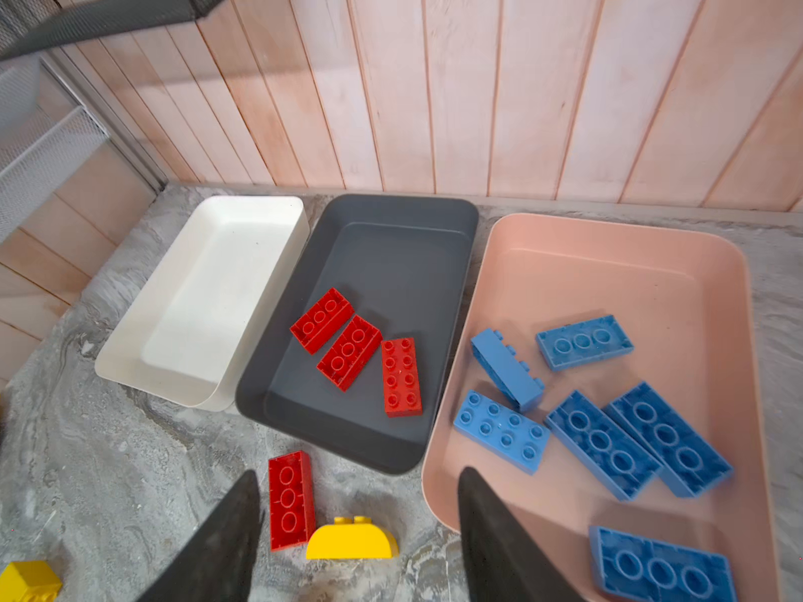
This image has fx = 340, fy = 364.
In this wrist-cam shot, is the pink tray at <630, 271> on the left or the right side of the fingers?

right

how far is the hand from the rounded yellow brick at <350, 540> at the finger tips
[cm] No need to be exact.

19 cm

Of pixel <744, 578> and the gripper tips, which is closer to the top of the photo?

the gripper tips

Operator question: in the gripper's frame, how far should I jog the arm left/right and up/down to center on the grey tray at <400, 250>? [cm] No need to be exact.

6 cm to the right, 5 cm down

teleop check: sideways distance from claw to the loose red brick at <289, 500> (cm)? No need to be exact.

5 cm to the left

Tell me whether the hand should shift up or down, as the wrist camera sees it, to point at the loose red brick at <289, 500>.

down

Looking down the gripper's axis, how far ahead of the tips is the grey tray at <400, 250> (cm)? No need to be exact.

32 cm

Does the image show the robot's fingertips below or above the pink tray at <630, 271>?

below

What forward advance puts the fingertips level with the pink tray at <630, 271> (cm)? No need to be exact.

23 cm

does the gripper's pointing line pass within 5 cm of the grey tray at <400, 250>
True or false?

false

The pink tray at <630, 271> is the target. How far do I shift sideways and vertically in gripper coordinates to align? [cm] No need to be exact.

26 cm to the right, 4 cm down

